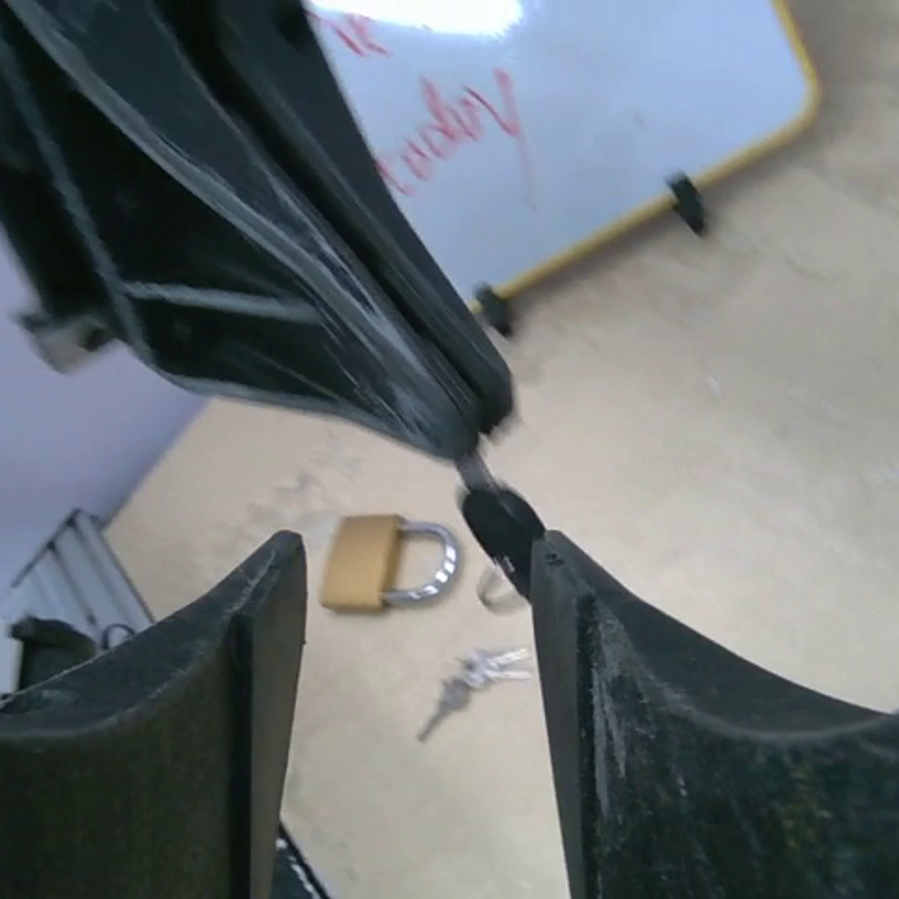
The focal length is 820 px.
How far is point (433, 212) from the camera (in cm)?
58.0
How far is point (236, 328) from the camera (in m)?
0.17
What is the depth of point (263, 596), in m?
0.11
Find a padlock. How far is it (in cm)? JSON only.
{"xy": [369, 534], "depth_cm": 55.9}
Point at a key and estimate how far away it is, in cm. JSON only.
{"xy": [459, 692], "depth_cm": 48.2}
